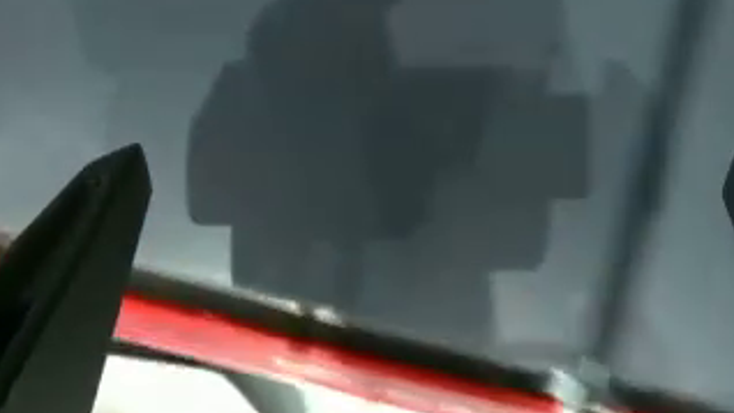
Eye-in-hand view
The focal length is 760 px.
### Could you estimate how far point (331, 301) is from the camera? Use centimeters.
It's about 22 centimeters away.

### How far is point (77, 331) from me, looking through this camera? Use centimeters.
Roughly 10 centimeters.

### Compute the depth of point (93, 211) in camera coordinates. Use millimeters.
107 millimeters from the camera.

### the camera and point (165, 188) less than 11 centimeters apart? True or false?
False.

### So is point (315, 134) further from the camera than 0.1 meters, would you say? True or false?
True.

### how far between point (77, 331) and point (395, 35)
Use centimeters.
roughly 14 centimeters

